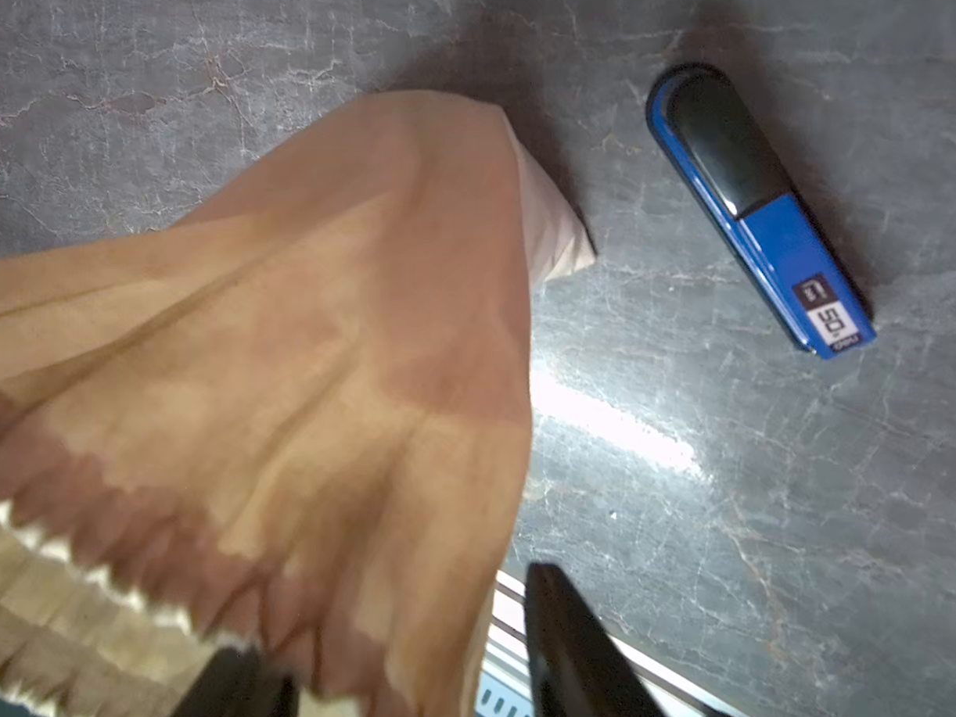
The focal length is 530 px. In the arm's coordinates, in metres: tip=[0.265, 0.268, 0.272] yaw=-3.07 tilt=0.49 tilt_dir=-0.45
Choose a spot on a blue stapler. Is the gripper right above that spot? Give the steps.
Blue stapler: at (706, 133)
Where the gripper would land: (410, 597)
Gap right in the image ≈ 0.050 m
Gap up in the image ≈ 0.085 m
Image right, in the arm's axes = (cos(yaw), sin(yaw)) = (cos(-3.07), sin(-3.07)) = (-0.997, -0.072)
Image up, in the arm's axes = (-sin(yaw), cos(yaw)) = (0.072, -0.997)
Move = gap right * image right + gap up * image up = 0.050 * (-0.997, -0.072) + 0.085 * (0.072, -0.997) = (-0.044, -0.088) m
Goal = tip + move = (0.265, 0.268) + (-0.044, -0.088) = (0.221, 0.180) m
Distance to move = sqrt((-0.044)^2 + (-0.088)^2) = 0.098 m
Lined up (within 0.02 m)? 0.098 >= 0.02, so no
